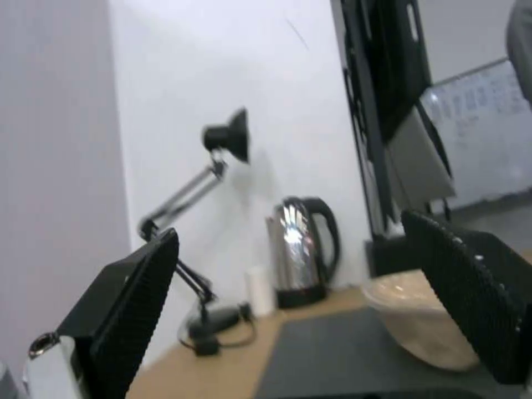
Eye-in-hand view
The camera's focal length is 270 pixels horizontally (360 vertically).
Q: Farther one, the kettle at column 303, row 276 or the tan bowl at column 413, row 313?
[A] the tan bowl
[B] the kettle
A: [B]
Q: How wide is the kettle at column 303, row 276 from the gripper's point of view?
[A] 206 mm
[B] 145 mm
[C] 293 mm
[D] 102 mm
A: [A]
